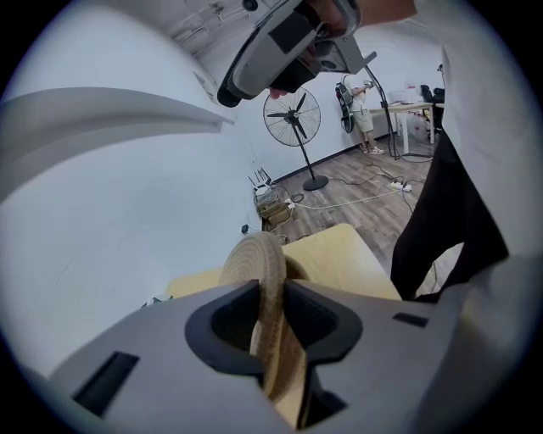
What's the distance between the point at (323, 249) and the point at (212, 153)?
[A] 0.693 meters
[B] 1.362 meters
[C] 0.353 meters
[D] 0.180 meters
B

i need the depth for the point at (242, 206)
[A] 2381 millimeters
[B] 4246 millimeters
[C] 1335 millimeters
C

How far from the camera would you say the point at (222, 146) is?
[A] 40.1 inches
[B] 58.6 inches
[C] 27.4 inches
B

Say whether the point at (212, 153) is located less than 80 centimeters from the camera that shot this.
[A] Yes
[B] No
B

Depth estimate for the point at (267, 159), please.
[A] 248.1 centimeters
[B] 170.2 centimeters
A

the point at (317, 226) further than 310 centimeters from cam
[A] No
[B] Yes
A

